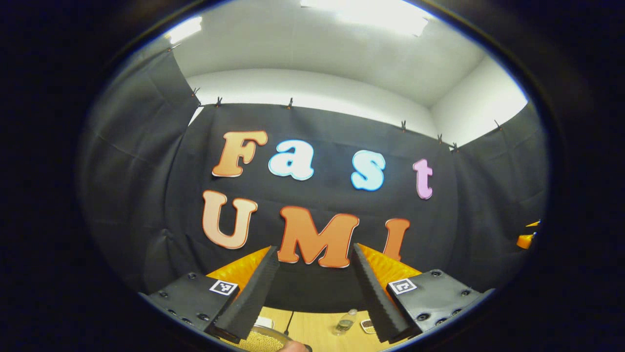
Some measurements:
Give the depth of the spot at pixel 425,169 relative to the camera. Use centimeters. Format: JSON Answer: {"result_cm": 57.7}
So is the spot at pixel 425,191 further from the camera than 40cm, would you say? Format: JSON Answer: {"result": true}
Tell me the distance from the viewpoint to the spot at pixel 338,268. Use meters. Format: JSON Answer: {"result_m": 0.462}
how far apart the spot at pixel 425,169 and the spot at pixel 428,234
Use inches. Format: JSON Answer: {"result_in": 13.2}
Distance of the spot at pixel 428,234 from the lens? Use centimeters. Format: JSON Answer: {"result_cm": 48.2}
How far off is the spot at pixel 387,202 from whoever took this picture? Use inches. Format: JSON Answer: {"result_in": 21.0}
